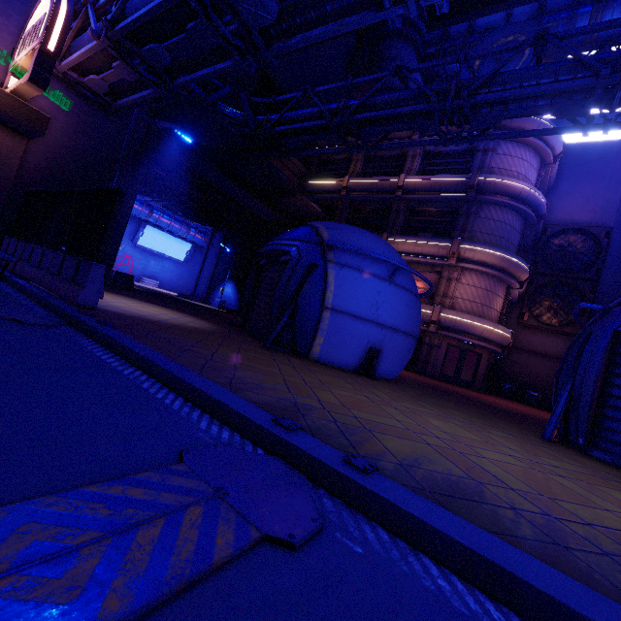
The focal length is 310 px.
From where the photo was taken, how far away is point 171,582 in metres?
1.22

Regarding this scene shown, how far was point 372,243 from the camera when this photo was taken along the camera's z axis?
1088cm

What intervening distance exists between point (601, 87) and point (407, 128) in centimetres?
660

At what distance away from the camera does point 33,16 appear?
1162 centimetres

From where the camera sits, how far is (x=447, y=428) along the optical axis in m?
5.48

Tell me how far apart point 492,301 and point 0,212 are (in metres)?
25.5

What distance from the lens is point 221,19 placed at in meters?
10.9

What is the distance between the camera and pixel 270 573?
4.71 feet

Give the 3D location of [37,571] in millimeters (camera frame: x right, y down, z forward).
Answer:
(-981, 936, 1115)

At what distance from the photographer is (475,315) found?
20500 millimetres

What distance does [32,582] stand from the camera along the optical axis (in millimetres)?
1072

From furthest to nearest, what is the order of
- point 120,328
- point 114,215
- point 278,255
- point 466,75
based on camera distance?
point 466,75 > point 278,255 > point 114,215 > point 120,328

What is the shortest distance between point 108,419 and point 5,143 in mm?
14478

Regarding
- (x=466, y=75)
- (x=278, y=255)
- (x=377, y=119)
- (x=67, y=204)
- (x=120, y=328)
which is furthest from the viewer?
(x=466, y=75)

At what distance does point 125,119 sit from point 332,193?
15990 mm

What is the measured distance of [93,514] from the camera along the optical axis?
4.71 feet

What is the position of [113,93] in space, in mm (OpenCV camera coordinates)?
(-9311, -10226, 14641)

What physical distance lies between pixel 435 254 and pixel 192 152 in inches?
683

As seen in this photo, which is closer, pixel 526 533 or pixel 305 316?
pixel 526 533

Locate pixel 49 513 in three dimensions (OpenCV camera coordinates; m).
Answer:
(-1.15, 0.90, 1.37)

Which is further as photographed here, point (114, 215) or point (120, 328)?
point (114, 215)

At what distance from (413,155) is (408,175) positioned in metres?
1.69

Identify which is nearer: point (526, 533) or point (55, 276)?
point (526, 533)
